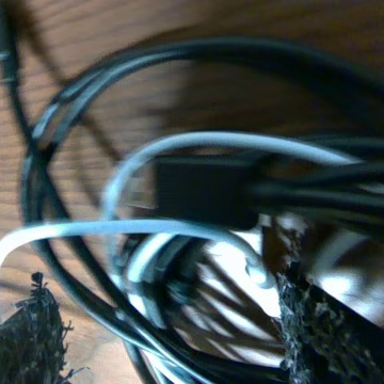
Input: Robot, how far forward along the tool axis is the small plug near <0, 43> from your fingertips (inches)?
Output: 2.1 in.
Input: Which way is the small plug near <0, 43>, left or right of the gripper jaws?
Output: Left.
